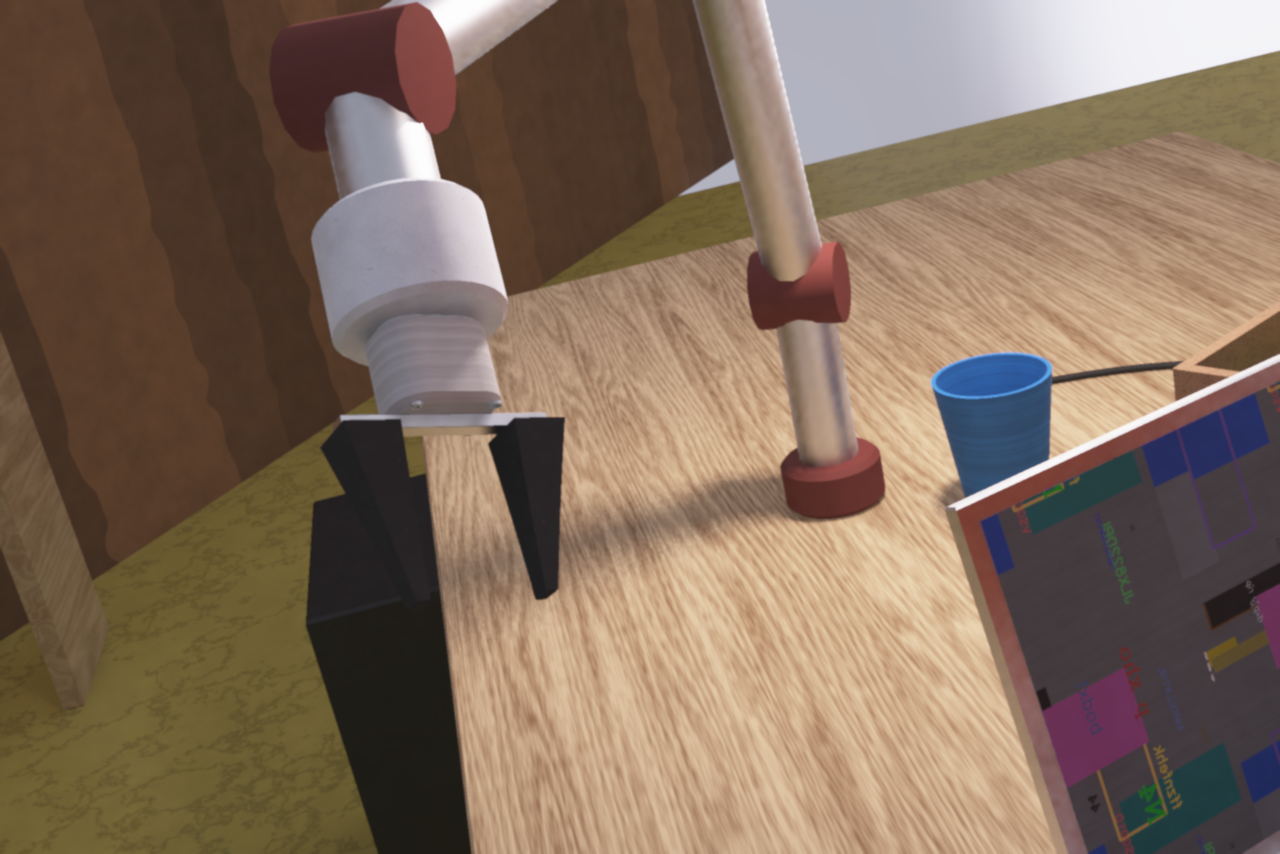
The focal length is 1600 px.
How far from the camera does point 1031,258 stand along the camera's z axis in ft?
5.129

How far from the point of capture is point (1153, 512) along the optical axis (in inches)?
26.56

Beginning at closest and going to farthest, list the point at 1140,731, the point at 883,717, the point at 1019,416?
the point at 1140,731 < the point at 883,717 < the point at 1019,416

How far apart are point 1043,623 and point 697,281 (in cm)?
110.3

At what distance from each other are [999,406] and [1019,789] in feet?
1.015

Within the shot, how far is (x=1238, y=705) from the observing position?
689 millimetres

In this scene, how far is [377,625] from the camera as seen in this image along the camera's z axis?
184.5 cm

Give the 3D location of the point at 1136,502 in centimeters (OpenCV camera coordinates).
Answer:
(20.8, 3.2, 67.1)

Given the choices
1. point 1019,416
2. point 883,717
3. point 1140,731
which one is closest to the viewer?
point 1140,731

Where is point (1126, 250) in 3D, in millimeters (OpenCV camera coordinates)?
(464, -168, 1527)

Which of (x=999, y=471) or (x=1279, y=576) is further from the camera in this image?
(x=999, y=471)

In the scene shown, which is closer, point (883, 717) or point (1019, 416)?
point (883, 717)

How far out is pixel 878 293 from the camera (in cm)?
156.0

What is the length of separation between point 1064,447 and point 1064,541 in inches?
20.14

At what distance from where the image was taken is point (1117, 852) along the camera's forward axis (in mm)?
661

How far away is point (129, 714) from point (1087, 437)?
207.5 cm

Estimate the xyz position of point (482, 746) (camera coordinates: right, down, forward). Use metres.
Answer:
(-0.092, 0.186, 0.934)

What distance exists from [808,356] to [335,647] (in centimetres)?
94.0

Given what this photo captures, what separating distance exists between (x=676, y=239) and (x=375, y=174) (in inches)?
171.75

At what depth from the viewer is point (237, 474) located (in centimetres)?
372.5

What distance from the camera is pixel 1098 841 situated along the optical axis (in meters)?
0.657

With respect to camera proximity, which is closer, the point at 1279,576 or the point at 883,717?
the point at 1279,576

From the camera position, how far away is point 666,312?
1643mm
